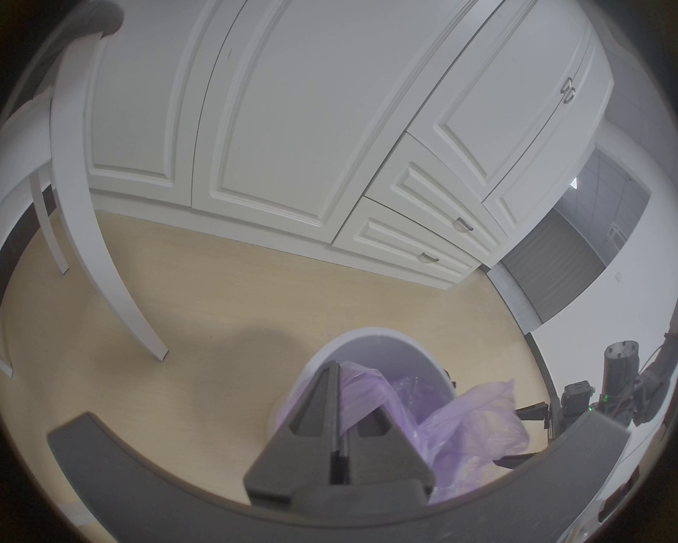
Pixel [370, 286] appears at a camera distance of 66.3 centimetres.
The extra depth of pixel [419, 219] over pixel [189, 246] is 12.4 centimetres.
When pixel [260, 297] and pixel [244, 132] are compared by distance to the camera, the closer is pixel [244, 132].
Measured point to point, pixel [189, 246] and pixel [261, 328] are 29.9 centimetres apart.
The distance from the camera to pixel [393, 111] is 29.4 centimetres.
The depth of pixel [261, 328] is 37.6 centimetres.
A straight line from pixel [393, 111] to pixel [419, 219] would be 31.6 centimetres long.
